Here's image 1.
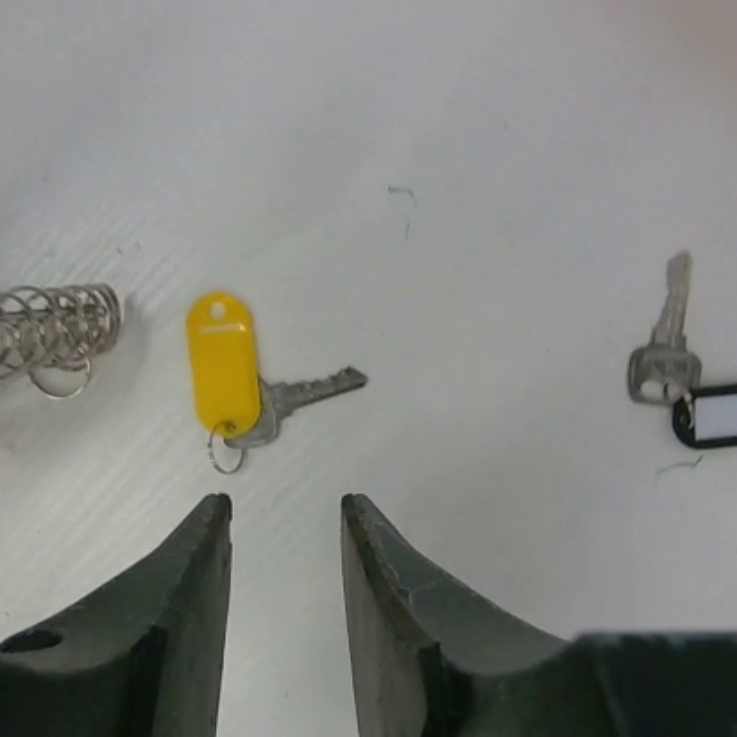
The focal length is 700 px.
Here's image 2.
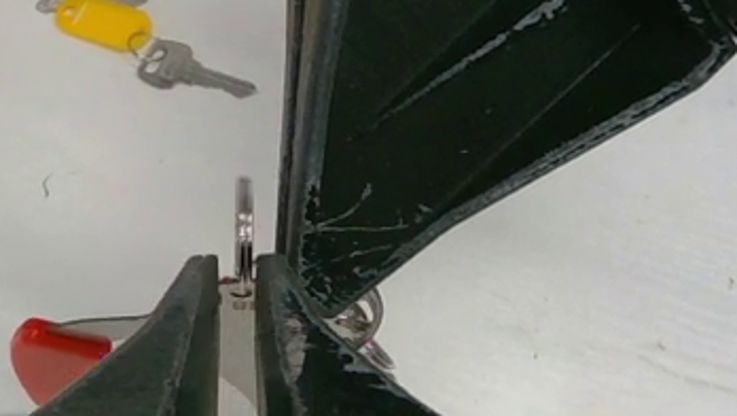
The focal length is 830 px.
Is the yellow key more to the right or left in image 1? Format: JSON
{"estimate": "left"}
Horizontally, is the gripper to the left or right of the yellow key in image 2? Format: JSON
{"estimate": "right"}
